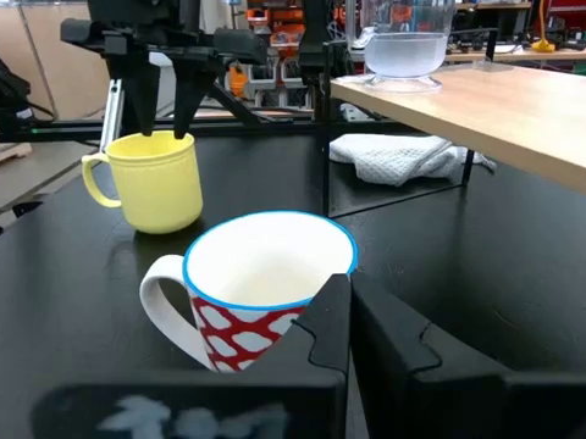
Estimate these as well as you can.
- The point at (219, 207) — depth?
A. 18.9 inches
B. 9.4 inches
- A.
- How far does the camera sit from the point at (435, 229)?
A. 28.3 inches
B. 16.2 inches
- B.
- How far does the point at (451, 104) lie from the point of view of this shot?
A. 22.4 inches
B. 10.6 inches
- B.
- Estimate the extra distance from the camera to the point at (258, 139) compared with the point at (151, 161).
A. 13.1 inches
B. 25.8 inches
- A.
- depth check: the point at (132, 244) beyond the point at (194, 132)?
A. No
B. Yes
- A.
